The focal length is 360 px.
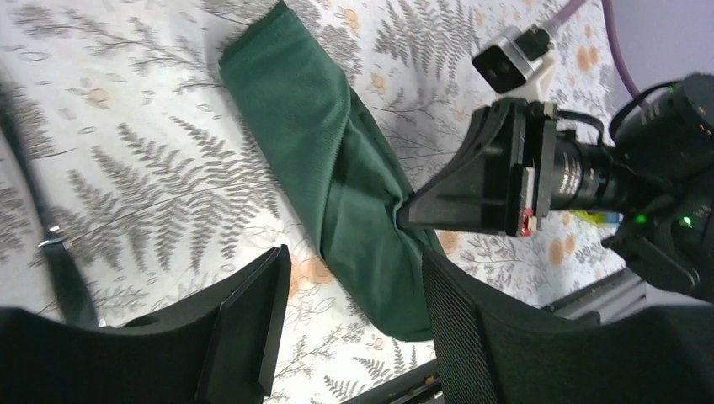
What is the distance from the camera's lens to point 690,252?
256 mm

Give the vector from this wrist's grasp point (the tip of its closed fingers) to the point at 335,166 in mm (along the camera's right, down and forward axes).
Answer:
(-15, -47, 113)

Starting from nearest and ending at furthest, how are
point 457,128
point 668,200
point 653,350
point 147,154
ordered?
point 653,350
point 147,154
point 668,200
point 457,128

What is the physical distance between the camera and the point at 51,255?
0.638 ft

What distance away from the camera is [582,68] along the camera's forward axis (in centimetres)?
55.2

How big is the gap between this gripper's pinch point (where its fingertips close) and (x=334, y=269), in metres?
0.14

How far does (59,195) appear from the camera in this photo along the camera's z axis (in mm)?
197

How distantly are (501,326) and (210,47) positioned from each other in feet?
0.83

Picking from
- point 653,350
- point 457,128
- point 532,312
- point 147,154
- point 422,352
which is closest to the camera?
point 653,350

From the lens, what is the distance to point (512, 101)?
0.827ft

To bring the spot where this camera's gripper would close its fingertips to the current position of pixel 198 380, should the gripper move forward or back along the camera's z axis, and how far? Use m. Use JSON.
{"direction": "back", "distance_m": 0.082}

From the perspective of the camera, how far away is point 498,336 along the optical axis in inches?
2.73

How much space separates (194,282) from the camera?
0.23 meters

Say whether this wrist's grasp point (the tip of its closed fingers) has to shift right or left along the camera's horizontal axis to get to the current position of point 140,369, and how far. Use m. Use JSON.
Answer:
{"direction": "left", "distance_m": 0.030}

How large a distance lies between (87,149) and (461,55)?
35.1cm

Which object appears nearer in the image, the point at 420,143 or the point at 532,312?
the point at 532,312

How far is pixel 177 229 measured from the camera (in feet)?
0.75

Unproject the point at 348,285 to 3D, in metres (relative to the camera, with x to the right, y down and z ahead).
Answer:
(-0.008, 0.063, 0.287)

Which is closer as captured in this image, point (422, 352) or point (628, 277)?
point (422, 352)

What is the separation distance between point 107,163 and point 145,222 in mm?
40

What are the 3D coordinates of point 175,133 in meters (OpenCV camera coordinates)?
(-0.117, -0.046, 0.230)

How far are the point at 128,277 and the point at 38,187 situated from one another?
6.7 centimetres

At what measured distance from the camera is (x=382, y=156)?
269 millimetres

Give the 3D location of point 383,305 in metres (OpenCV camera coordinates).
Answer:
(0.020, 0.080, 0.293)

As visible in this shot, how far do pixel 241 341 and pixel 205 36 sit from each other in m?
0.22

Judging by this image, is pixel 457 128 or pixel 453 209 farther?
pixel 457 128

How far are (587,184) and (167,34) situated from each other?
1.003 feet
